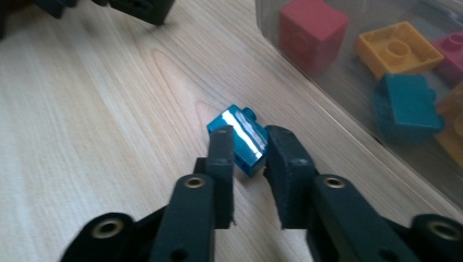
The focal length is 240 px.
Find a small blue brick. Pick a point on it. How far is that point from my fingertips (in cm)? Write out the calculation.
Where the fingertips would meet: pixel (249, 144), depth ≈ 11.2 cm
Small blue brick: pixel (249, 133), depth ≈ 9.9 cm
Ahead = object depth - fingertip depth = 9.9 - 11.2 = -1.3 cm
Right of the fingertips ≈ -0.1 cm
Down from the fingertips ≈ -0.5 cm
Distance = √(ahead² + right² + down²) = √((-1.3)² + (-0.1)² + (-0.5)²) = 1.4 cm
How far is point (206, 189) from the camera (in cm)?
6.6
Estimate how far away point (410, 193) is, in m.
0.111
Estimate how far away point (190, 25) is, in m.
0.179
